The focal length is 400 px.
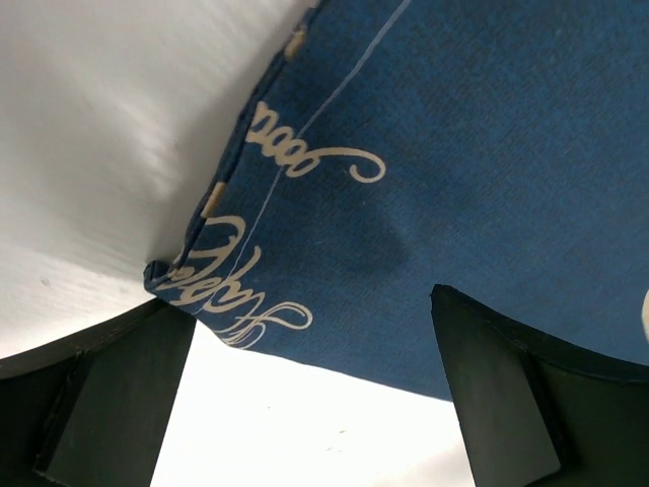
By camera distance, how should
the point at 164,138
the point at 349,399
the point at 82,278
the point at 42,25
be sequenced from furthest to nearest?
1. the point at 349,399
2. the point at 82,278
3. the point at 164,138
4. the point at 42,25

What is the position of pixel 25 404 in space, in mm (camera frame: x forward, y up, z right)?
(66, -26, -50)

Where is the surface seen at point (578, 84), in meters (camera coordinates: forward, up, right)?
(0.119, 0.050, 0.076)

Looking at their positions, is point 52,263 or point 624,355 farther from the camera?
point 624,355

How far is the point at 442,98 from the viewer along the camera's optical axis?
0.11 m

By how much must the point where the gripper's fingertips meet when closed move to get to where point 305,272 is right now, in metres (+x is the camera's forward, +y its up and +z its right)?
(-0.004, 0.008, -0.002)

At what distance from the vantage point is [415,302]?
175mm

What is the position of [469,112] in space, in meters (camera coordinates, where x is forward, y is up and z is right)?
(0.117, 0.041, 0.042)

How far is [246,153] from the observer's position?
107 mm

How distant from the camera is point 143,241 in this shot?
126 mm

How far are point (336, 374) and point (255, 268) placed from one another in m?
0.10

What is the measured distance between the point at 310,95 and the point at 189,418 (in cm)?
17.9

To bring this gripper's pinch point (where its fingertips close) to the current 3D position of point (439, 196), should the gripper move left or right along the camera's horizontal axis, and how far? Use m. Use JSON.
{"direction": "right", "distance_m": 0.045}

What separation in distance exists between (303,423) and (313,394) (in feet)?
0.11

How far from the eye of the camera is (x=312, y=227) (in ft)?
0.44

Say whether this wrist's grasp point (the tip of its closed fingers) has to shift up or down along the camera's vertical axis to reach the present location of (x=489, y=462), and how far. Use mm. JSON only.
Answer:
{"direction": "down", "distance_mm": 36}

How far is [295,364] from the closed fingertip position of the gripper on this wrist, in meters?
0.06

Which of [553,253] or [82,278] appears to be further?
[553,253]

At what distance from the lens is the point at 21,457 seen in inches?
2.62

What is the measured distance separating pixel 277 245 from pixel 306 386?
0.351 feet

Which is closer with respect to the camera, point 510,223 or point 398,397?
point 510,223

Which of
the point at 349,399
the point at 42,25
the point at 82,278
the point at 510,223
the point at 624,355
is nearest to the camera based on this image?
the point at 42,25

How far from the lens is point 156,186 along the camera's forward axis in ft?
0.38

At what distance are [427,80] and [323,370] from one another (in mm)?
147

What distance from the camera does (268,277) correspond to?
140 millimetres

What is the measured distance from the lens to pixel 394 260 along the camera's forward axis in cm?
15.4

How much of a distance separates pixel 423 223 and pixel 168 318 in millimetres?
92
